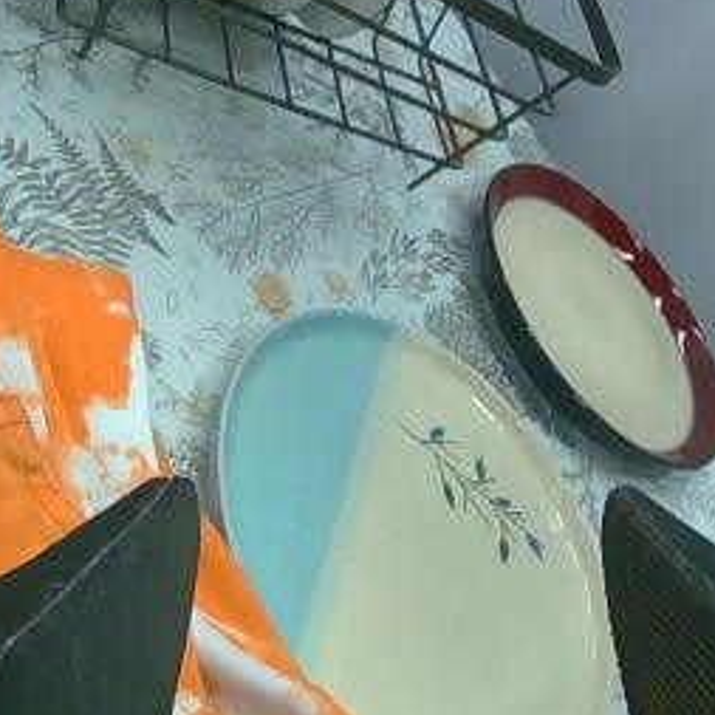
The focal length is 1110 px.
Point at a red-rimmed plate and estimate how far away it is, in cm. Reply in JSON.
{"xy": [589, 309], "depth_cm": 64.8}
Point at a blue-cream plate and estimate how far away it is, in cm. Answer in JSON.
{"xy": [419, 555], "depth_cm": 43.3}
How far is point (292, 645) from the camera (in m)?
0.37
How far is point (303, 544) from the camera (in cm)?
39.4
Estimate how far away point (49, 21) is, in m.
0.46
